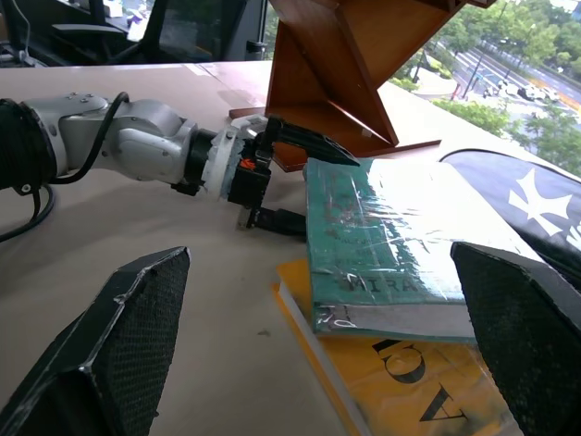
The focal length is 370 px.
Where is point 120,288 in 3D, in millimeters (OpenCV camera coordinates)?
(-33, 14, 70)

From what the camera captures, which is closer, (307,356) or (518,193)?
(307,356)

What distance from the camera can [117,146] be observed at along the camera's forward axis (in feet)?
0.89

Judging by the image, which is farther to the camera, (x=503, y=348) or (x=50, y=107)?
(x=50, y=107)

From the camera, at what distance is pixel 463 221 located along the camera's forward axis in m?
0.28

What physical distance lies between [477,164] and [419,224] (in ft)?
0.80

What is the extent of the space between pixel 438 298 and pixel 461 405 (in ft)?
0.20

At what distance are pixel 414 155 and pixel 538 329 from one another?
0.46 metres

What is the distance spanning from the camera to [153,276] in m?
0.08

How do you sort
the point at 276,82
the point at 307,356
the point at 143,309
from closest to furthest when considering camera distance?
the point at 143,309, the point at 307,356, the point at 276,82

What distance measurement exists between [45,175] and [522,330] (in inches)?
11.65

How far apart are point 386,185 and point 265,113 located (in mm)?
259

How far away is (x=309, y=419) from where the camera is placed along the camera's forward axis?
8.06 inches

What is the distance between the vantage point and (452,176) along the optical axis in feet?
1.12

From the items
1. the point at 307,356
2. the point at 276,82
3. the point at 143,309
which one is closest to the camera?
the point at 143,309

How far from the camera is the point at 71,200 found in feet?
1.05

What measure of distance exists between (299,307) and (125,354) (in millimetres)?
179

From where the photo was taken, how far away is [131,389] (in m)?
0.07

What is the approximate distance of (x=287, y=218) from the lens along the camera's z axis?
12.59 inches

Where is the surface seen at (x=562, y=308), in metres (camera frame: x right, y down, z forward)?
(0.048, 0.016, 0.064)

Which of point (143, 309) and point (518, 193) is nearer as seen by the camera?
point (143, 309)

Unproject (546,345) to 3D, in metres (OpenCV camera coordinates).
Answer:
(0.047, 0.023, 0.067)

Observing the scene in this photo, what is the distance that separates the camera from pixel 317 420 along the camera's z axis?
205 mm
